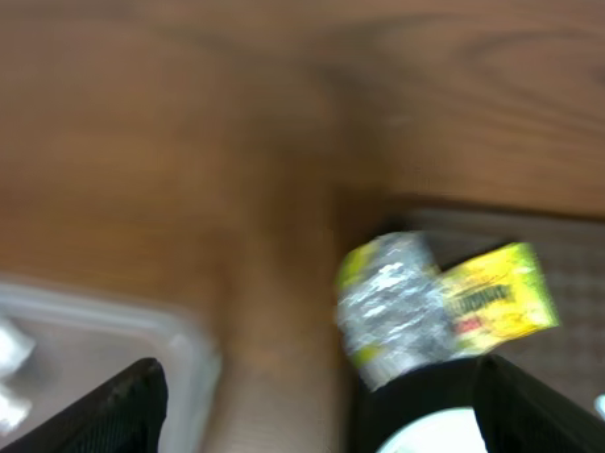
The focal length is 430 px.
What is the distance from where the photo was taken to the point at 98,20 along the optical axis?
0.328 meters

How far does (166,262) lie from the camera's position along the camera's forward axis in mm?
282

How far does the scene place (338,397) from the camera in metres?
0.260

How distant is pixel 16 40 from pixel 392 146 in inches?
11.39

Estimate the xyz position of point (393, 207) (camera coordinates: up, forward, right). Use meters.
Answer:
(0.013, 0.292, 0.063)

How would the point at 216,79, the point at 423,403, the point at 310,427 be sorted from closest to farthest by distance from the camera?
the point at 423,403
the point at 310,427
the point at 216,79

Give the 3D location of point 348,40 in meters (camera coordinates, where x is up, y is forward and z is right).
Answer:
(0.143, 0.326, 0.036)

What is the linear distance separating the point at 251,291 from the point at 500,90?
236mm

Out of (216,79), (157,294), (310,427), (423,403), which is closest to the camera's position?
(423,403)

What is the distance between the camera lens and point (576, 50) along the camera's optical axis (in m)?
0.326

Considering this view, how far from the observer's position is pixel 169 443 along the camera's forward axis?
0.822 feet

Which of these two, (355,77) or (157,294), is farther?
(355,77)

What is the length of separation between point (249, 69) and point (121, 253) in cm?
16.0

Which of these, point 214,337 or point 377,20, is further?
point 377,20

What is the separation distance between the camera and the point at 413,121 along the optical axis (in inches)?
12.18

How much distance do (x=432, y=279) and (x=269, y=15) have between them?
0.233 meters

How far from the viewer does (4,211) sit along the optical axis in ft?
0.954

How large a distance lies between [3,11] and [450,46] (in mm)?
341

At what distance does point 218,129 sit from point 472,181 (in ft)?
0.603

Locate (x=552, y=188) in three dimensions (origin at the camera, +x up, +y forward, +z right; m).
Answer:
(0.027, 0.297, 0.179)

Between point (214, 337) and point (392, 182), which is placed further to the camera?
point (392, 182)

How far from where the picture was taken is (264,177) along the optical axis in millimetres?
298

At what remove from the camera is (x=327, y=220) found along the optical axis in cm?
29.0
